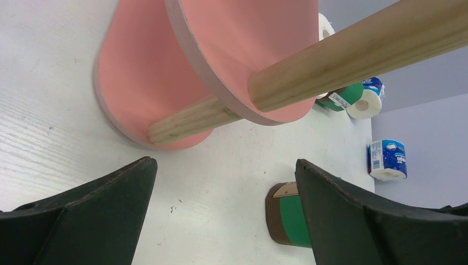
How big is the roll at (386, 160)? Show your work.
Real size ~ 13.6 cm
Opposite edges: (385, 140), (388, 180)
Apparent size = sqrt((388 - 385)**2 + (180 - 140)**2) = 40 px
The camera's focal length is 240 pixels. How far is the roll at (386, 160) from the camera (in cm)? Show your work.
Distance from the camera = focal length * real size / apparent size = 240 * 13.6 / 40 = 81.6 cm
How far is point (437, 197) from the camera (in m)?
0.737
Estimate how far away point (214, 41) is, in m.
0.157
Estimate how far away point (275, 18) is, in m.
0.217
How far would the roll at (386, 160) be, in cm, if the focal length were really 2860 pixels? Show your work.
Distance from the camera = focal length * real size / apparent size = 2860 * 13.6 / 40 = 972.4 cm
